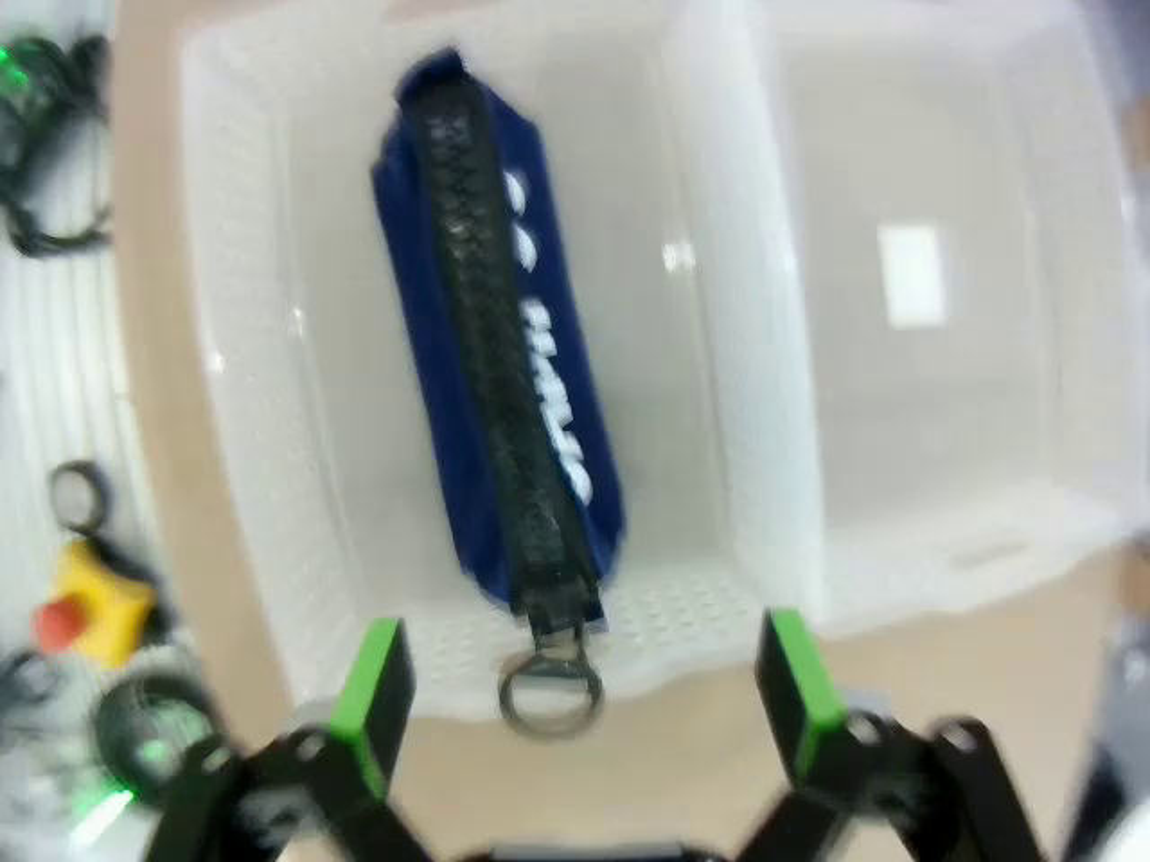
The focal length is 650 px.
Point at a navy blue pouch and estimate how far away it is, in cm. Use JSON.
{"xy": [529, 480], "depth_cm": 21.5}
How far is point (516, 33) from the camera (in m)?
0.251
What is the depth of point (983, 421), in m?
0.314
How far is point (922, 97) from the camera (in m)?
0.282
